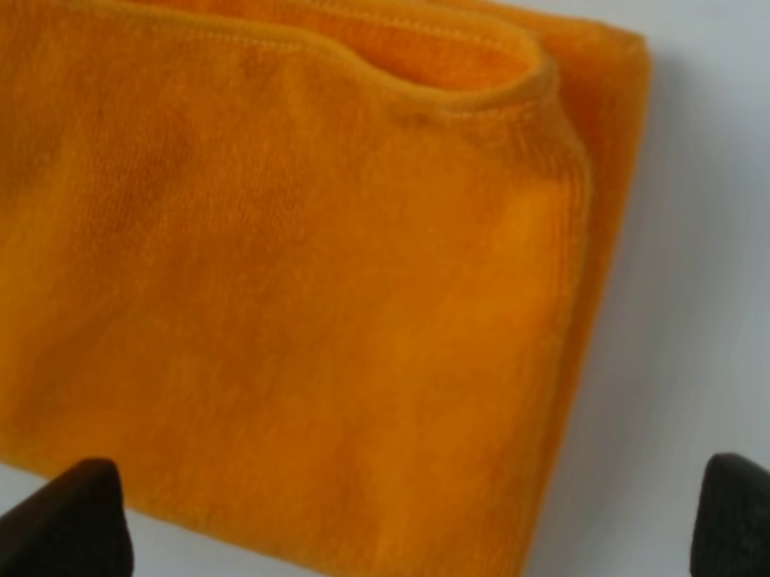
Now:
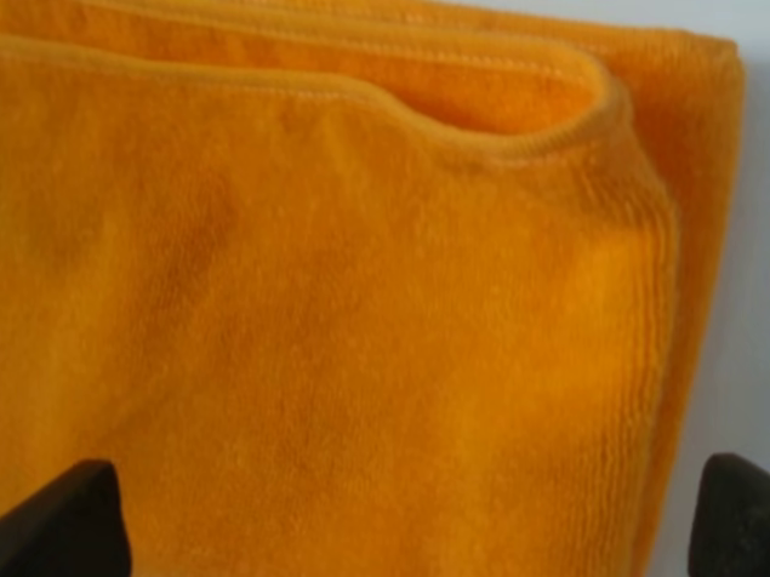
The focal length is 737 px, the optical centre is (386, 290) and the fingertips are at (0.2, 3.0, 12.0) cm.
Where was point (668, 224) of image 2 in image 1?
[583, 176]
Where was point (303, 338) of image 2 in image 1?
[251, 267]
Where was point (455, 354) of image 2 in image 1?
[393, 286]
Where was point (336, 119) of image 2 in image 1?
[296, 69]
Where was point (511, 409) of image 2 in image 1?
[441, 333]
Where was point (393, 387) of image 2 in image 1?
[334, 314]
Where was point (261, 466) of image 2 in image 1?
[205, 382]
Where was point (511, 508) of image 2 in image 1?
[437, 418]
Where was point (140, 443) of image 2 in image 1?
[86, 356]
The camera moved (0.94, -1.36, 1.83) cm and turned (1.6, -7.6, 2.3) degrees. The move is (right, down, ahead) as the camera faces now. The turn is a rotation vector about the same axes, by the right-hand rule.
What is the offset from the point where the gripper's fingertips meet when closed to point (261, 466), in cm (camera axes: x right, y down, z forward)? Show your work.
In image 1: (205, 382)
Lens distortion: small
Corrected for the turn = (205, 382) rotated by (-1.6, 7.6, -2.3) degrees = (310, 406)
Parallax in y = 406 − 466 = -60 px
Pixels from centre = 406 − 290 = 116 px
Depth = (focal length × move down − pixels from centre × move ahead) / parallax = (737 × (-1.36) − 116 × 1.83) / (-60) = (-1002.32 − 212.28) / (-60) = -1214.6 / (-60) = 20.2 cm
Right of the camera = (x − centre x) × depth / focal length = (261 − 386) × 20.2 / 737 = -3.4 cm
Down from the camera = (y − centre y) × depth / focal length = (466 − 290) × 20.2 / 737 = 4.8 cm
From the fingertips = (right, down, depth) − fingertips = (-3.4, 4.8, 20.2) − (0.2, 3.0, 12.0) = (-3.6, 1.8, 8.2) cm
Between the fingers? no
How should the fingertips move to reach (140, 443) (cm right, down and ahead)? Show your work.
In image 1: (86, 356)
Lens distortion: small
Corrected for the turn = (86, 356) rotated by (-1.6, 7.6, -2.3) degrees = (197, 383)
Parallax in y = 383 − 443 = -60 px
Pixels from centre = 383 − 290 = 93 px
Depth = (focal length × move down − pixels from centre × move ahead) / parallax = (737 × (-1.36) − 93 × 1.83) / (-60) = (-1002.32 − 170.19) / (-60) = -1172.51 / (-60) = 19.5 cm
Right of the camera = (x − centre x) × depth / focal length = (140 − 386) × 19.5 / 737 = -6.5 cm
Down from the camera = (y − centre y) × depth / focal length = (443 − 290) × 19.5 / 737 = 4.0 cm
From the fingertips = (right, down, depth) − fingertips = (-6.5, 4.0, 19.5) − (0.2, 3.0, 12.0) = (-6.7, 1.0, 7.5) cm
Between the fingers? no
